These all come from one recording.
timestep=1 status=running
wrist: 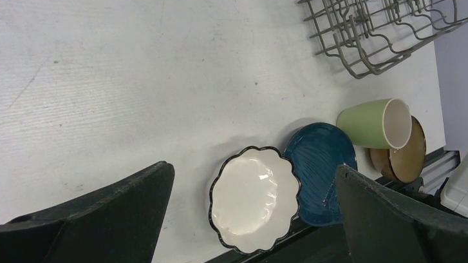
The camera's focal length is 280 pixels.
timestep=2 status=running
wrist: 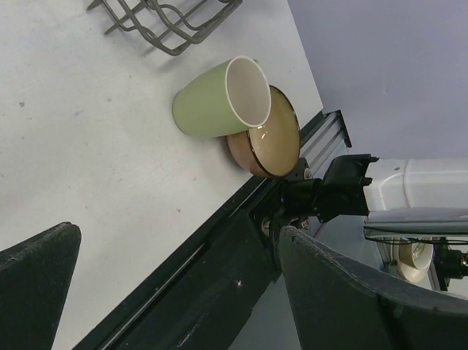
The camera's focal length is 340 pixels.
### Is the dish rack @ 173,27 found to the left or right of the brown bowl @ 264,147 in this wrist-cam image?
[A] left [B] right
A

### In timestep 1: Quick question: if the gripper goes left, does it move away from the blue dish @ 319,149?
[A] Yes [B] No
A

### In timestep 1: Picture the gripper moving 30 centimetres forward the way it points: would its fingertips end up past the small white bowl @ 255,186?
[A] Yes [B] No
A

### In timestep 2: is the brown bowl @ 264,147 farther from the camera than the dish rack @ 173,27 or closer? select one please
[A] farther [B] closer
A

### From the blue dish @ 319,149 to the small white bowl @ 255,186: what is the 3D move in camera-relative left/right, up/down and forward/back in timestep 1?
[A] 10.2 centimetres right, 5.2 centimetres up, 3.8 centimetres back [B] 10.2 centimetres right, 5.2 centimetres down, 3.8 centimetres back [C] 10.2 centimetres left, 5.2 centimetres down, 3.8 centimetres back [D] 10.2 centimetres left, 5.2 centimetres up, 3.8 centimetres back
C

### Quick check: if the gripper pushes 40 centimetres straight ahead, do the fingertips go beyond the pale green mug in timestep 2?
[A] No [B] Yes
B

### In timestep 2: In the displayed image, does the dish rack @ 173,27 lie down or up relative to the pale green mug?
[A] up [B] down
A

